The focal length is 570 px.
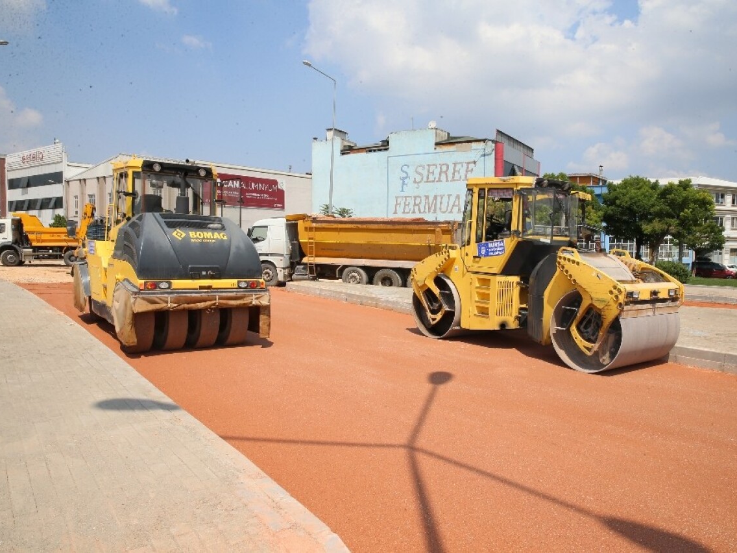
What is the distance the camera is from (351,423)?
537 cm

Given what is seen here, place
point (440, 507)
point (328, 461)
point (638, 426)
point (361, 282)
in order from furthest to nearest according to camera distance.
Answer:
point (361, 282)
point (638, 426)
point (328, 461)
point (440, 507)

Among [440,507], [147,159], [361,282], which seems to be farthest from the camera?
[361,282]

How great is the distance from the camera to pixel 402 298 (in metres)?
14.6

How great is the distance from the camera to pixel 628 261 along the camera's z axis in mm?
8141

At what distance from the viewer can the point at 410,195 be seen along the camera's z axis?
3553cm

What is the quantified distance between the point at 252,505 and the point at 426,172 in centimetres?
3228

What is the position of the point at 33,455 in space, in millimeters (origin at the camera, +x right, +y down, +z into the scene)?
(-2425, 1300, 4221)

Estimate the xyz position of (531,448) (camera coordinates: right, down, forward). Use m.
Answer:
(1.37, 1.45, 4.77)

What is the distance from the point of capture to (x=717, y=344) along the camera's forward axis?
27.5 ft

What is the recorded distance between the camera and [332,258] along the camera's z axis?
66.2 ft

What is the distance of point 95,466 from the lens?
4044 millimetres

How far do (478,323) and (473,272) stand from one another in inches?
33.6

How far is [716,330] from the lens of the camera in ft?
33.1

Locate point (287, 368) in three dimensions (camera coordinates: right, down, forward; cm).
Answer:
(-106, 121, 754)

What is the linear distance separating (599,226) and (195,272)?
113ft

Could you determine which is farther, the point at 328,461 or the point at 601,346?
the point at 601,346

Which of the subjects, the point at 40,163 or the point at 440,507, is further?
the point at 40,163

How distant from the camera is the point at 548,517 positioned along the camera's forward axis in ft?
11.9

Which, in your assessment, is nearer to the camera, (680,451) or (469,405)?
(680,451)

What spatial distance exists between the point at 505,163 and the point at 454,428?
28885 millimetres

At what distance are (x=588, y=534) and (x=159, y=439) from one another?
3.23 meters

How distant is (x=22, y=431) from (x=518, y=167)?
32066 mm
